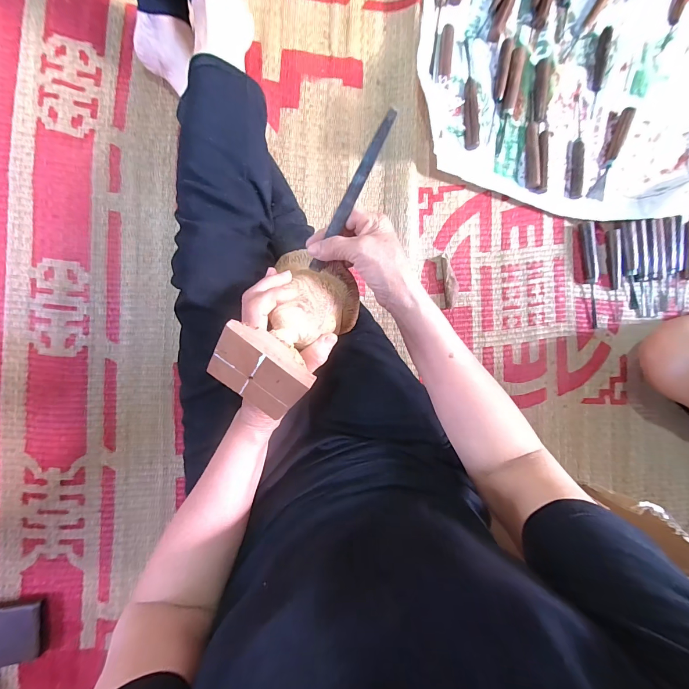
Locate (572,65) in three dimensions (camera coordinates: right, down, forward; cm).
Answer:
(39.9, -48.7, 56.6)

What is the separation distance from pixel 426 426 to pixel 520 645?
25.3 cm

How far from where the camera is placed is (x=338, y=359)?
0.411 metres

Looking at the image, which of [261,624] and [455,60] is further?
[455,60]

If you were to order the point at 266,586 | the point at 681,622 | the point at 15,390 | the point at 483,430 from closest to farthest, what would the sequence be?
the point at 681,622 → the point at 266,586 → the point at 483,430 → the point at 15,390

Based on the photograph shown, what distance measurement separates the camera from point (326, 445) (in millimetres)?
378

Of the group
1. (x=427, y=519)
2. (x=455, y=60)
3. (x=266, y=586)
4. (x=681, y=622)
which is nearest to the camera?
(x=681, y=622)

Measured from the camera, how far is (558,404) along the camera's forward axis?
565 mm

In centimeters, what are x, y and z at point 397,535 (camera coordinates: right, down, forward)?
(3.9, 14.0, 23.8)

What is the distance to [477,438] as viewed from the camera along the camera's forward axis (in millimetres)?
320

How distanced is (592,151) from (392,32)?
40.3cm

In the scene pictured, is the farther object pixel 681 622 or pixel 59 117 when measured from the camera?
pixel 59 117

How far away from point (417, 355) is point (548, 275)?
0.390 m

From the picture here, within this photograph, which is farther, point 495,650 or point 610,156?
point 610,156

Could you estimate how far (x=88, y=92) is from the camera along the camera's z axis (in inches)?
19.04

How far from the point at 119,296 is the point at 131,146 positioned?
23.2 centimetres

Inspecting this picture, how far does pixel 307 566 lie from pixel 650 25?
0.978 m

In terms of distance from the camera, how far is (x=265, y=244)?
0.370 meters

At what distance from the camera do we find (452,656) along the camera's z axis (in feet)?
0.542

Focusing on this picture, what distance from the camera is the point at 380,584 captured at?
0.206 meters

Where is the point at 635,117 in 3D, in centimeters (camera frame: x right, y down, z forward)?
(51.7, -40.4, 57.5)

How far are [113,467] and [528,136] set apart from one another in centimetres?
86.5

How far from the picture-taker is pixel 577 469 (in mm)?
559
